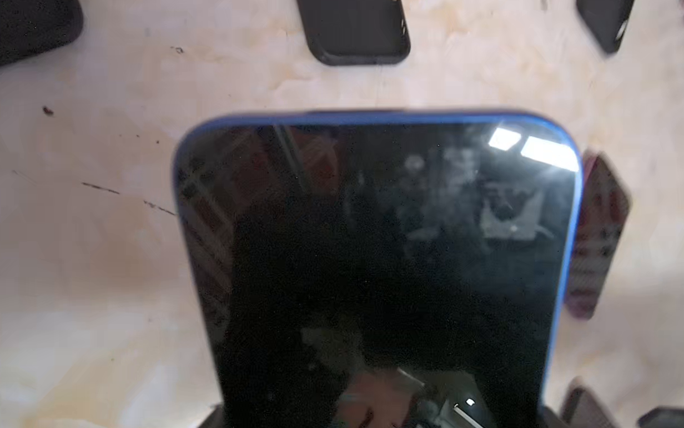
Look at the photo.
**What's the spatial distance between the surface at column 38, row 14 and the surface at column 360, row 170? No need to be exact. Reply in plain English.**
About 183 mm apart.

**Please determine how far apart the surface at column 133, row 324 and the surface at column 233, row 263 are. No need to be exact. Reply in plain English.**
Approximately 127 mm.

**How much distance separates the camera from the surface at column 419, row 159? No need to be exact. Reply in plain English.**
64 mm from the camera.

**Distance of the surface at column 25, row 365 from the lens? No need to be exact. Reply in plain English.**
Depth: 159 mm.

